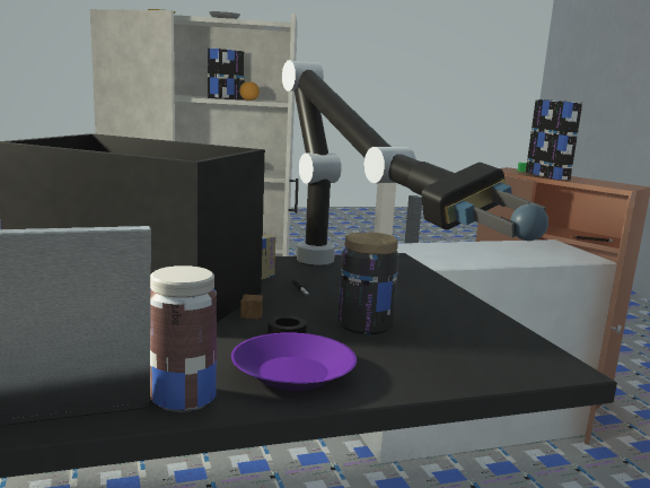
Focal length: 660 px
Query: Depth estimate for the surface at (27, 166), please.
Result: I'd estimate 0.869 meters.
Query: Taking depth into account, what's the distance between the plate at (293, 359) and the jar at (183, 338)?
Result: The distance is about 0.187 meters.
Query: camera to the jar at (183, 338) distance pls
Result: About 0.624 meters.
